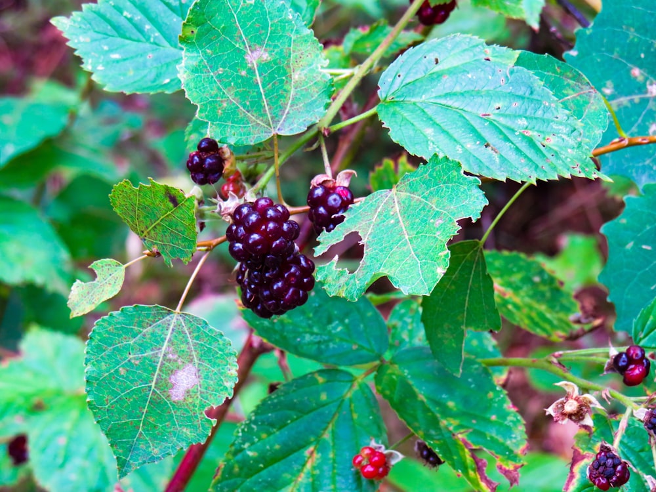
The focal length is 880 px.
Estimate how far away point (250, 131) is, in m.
0.213
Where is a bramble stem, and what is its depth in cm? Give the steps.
Pixel: (504, 211)
Endpoints: (481, 245), (527, 182)
Span in pixels = √((527 − 481)² + (245 − 182)²) = 78 px
Physical span ≈ 2.1 cm
Depth = focal length × physical span ÷ span in pixels = 880 × 2.1 ÷ 78 = 23.7 cm
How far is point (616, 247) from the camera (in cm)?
26.8
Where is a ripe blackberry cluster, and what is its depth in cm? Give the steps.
Pixel: (269, 258)
Endpoints: (253, 203), (283, 311)
Span in pixels = √((283 − 253)² + (311 − 203)²) = 112 px
Physical span ≈ 2.6 cm
Depth = focal length × physical span ÷ span in pixels = 880 × 2.6 ÷ 112 = 20.4 cm
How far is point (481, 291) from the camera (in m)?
0.234
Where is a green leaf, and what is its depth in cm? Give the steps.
Pixel: (480, 111)
Endpoints: (384, 72), (598, 174)
Span in pixels = √((598 − 384)² + (174 − 72)²) = 237 px
Physical span ≈ 5.7 cm
Depth = focal length × physical span ÷ span in pixels = 880 × 5.7 ÷ 237 = 21.2 cm
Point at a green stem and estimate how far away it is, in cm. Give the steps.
Pixel: (559, 373)
Endpoints: (479, 360), (637, 406)
Span in pixels = √((637 − 479)² + (406 − 360)²) = 165 px
Physical span ≈ 4.6 cm
Depth = focal length × physical span ÷ span in pixels = 880 × 4.6 ÷ 165 = 24.5 cm
